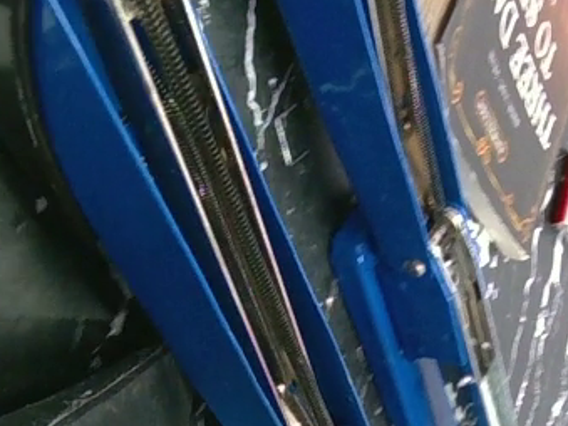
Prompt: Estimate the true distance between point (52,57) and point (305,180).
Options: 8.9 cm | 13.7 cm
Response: 8.9 cm

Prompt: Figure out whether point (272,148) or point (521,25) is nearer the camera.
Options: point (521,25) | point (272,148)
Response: point (272,148)

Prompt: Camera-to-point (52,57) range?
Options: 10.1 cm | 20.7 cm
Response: 10.1 cm

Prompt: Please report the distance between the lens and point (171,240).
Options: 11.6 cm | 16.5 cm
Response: 11.6 cm

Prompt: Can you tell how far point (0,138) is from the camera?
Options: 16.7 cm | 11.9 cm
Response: 11.9 cm

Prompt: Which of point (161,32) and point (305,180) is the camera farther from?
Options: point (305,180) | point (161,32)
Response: point (305,180)

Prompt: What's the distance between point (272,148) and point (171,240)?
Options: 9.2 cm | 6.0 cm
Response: 6.0 cm

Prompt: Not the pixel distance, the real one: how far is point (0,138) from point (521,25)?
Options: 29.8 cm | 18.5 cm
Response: 18.5 cm

